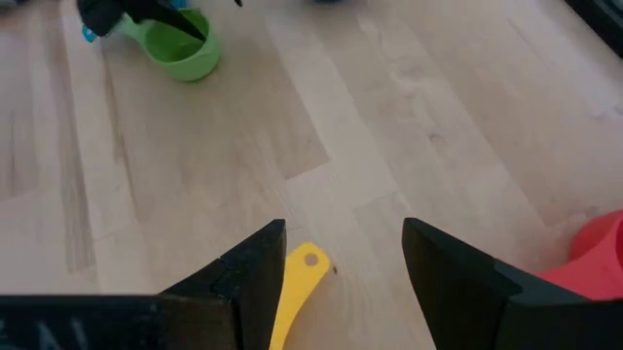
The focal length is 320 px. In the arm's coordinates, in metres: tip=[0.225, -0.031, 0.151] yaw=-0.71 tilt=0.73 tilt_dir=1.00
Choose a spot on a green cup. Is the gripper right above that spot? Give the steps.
Green cup: at (165, 50)
Spot straight below the gripper: (349, 269)
Offset right in the image: about -0.193 m
Offset up in the image: about 0.230 m
Image right, in the arm's axes = (cos(yaw), sin(yaw)) = (cos(-0.71), sin(-0.71)) = (0.758, -0.652)
Image up, in the arm's axes = (-sin(yaw), cos(yaw)) = (0.652, 0.758)
Move = offset right * image right + offset up * image up = -0.193 * (0.758, -0.652) + 0.230 * (0.652, 0.758) = (0.004, 0.300) m
Target = tip + move = (0.225, -0.031) + (0.004, 0.300) = (0.229, 0.269) m
Length of the move = sqrt(0.004^2 + 0.300^2) = 0.300 m
Lined up (within 0.02 m)? 0.300 >= 0.02, so no
